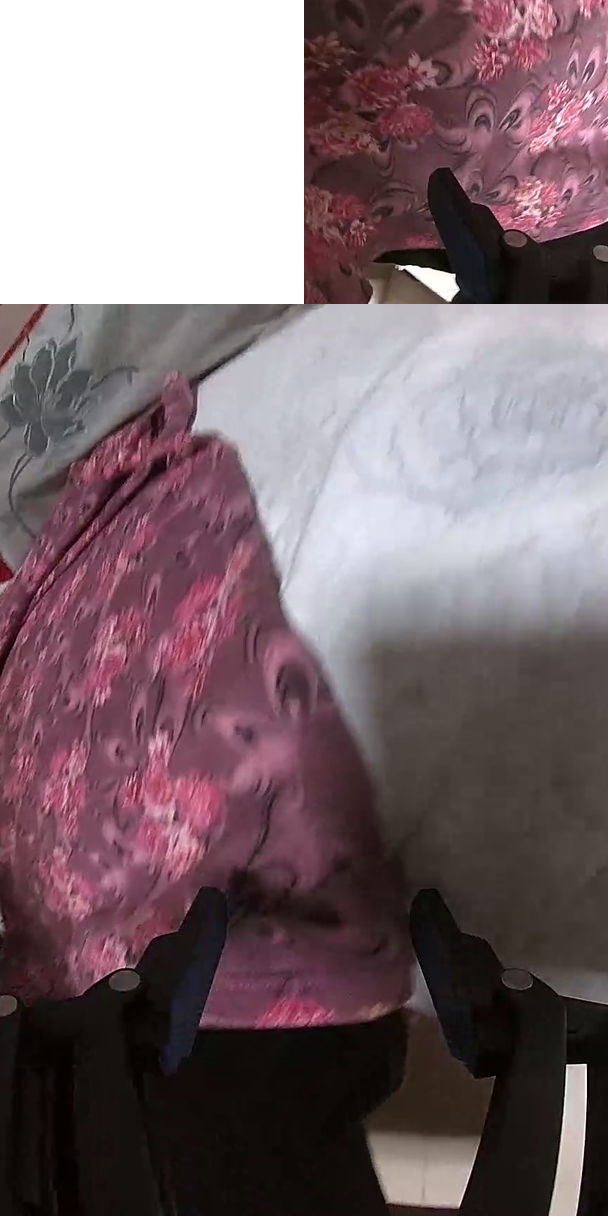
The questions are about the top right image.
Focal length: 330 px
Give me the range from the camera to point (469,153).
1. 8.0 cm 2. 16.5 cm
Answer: 2
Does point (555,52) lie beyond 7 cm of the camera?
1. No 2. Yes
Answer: 2
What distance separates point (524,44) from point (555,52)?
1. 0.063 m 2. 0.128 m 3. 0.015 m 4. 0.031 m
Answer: 4
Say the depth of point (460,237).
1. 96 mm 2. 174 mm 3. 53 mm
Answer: 1
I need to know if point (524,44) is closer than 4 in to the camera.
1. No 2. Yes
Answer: 1
